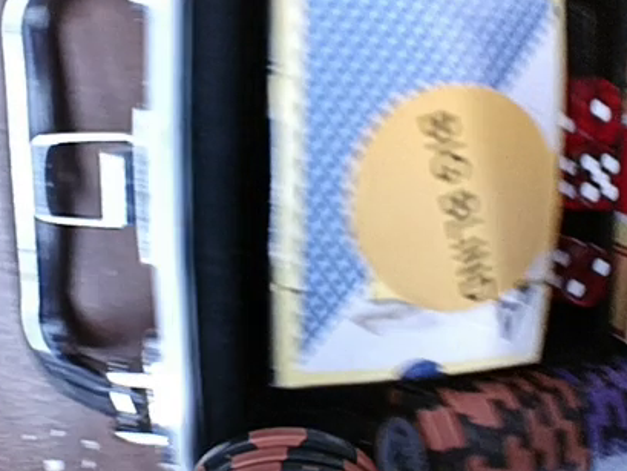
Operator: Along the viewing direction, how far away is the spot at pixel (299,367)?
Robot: approx. 10.7 cm
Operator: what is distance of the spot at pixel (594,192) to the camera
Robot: approx. 11.6 cm
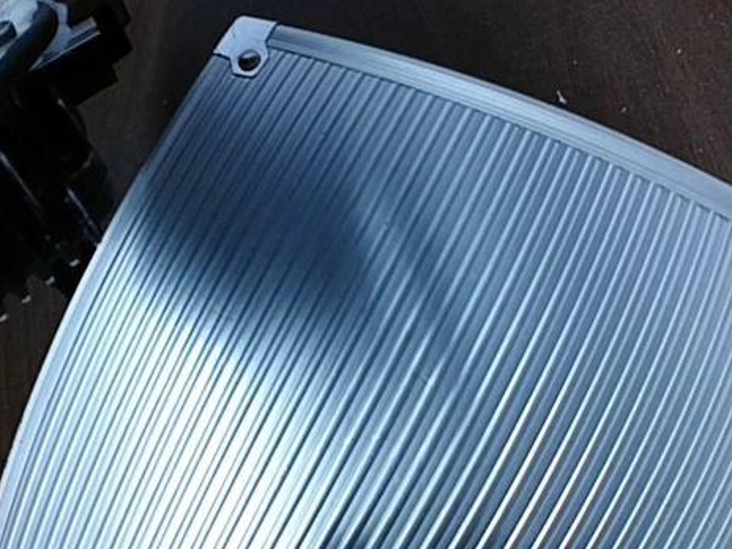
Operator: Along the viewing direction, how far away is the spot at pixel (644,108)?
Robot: approx. 16.8 cm
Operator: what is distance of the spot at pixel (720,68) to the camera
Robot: approx. 16.5 cm
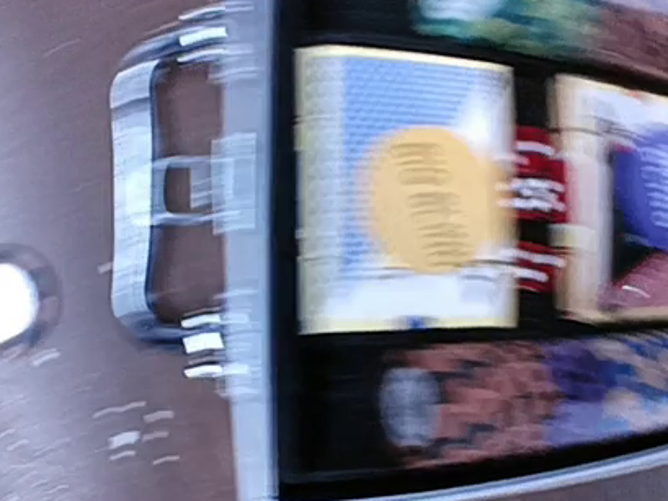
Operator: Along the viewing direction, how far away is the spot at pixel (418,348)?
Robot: approx. 17.0 cm
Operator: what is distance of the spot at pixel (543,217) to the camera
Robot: approx. 18.9 cm
